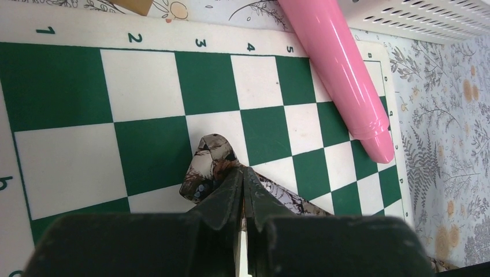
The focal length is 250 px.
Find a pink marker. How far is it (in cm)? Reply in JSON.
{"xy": [315, 17], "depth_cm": 16.7}
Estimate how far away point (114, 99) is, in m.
0.122
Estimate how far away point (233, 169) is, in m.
0.134
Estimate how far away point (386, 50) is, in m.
0.272
